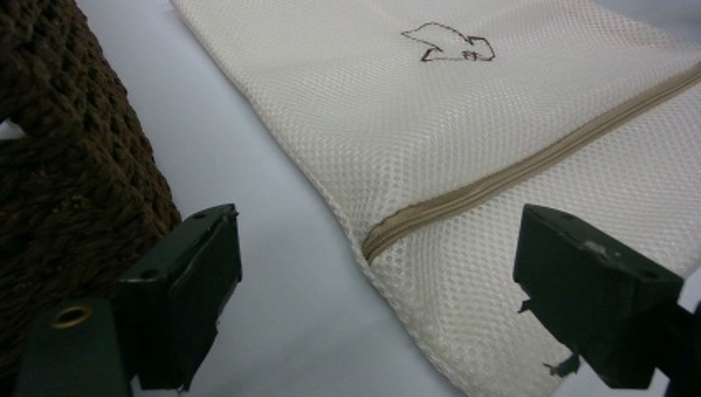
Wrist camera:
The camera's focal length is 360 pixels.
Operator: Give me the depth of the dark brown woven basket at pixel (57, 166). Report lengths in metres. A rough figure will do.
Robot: 0.08 metres
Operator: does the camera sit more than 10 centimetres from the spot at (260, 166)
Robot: yes
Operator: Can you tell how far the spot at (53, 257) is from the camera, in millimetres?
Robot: 88 millimetres
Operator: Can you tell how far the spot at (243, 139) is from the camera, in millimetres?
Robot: 202 millimetres
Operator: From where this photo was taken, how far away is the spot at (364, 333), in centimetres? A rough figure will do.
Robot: 14 centimetres
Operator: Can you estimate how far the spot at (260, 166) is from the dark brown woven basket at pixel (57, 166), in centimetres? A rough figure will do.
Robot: 12 centimetres
